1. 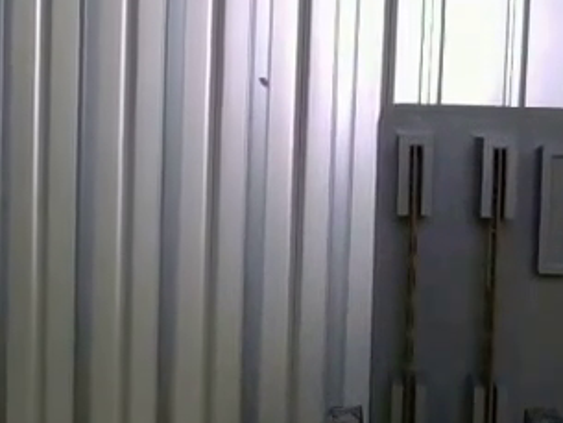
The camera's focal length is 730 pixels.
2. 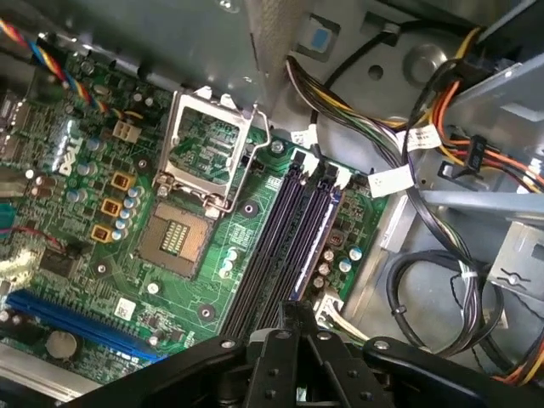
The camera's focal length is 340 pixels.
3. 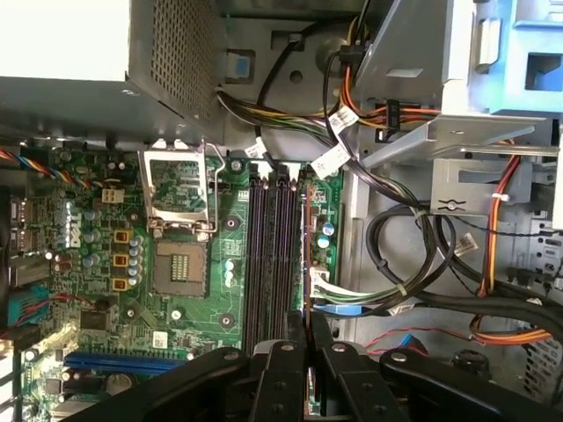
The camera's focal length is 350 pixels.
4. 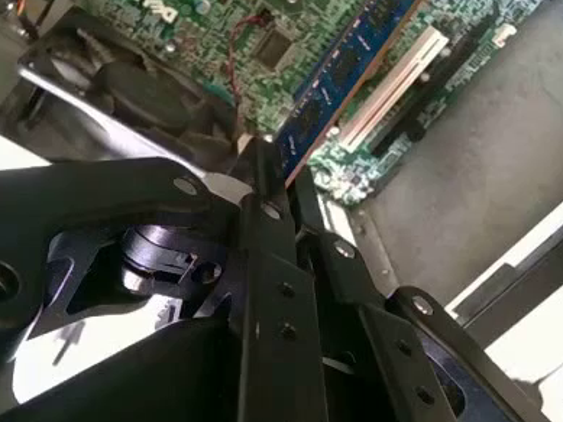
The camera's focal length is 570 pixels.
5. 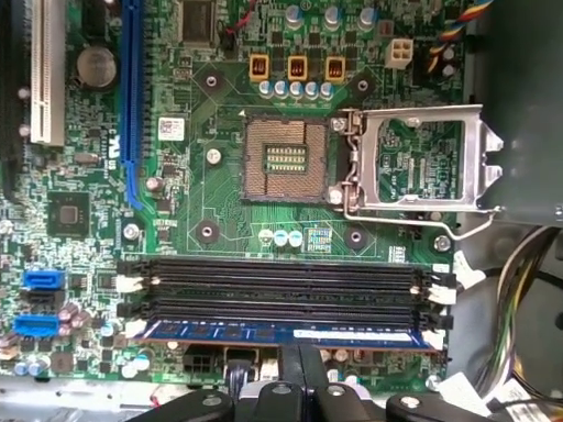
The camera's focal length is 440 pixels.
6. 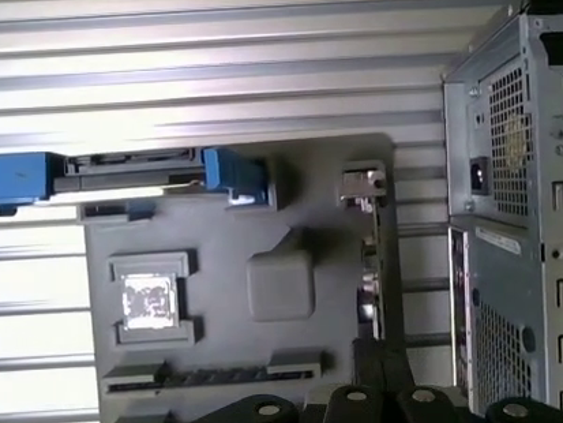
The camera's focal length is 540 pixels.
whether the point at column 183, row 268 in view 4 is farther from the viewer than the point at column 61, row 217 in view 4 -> Yes.
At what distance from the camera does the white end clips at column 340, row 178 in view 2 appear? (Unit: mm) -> 198 mm.
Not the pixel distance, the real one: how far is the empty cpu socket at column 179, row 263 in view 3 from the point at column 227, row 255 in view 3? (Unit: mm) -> 38 mm.
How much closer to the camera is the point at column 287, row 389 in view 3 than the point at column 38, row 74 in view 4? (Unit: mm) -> 99 mm.
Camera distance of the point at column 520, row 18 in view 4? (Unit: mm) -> 337 mm.
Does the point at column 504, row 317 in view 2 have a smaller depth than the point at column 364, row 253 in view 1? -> Yes.
